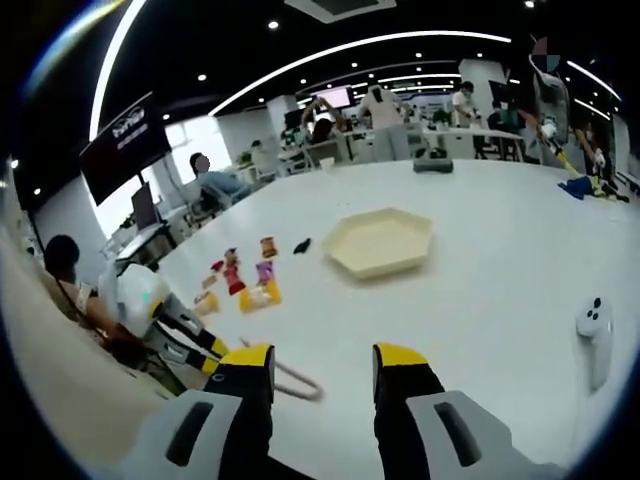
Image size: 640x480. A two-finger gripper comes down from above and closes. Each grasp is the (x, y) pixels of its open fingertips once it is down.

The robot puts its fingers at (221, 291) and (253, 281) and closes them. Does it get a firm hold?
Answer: Yes

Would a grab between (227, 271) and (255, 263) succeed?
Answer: No

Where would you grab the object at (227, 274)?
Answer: [[224, 283], [242, 273]]

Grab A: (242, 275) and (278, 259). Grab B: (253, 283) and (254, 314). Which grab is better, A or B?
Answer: B

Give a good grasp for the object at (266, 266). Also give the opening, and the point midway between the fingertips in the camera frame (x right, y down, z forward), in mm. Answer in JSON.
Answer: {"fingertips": [[256, 282], [285, 286]], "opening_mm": 74, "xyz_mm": [-100, 68, 383]}

